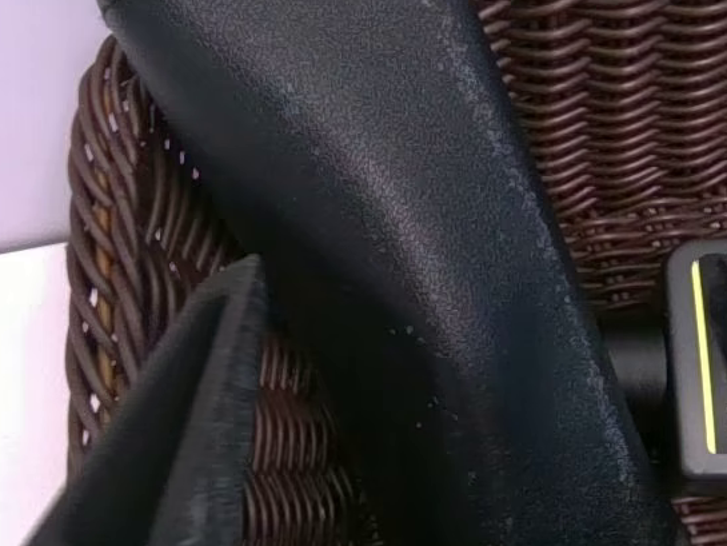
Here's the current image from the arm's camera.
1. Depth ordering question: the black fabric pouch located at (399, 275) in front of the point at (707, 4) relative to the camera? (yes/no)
Yes.
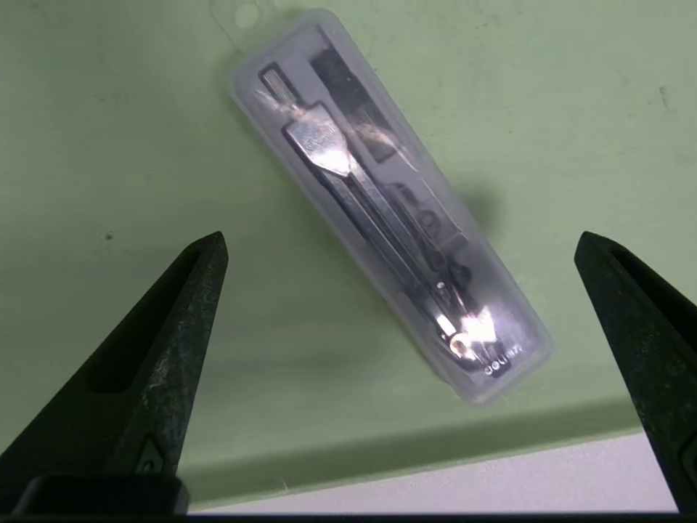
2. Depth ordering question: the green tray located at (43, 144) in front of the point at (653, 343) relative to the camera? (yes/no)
No.
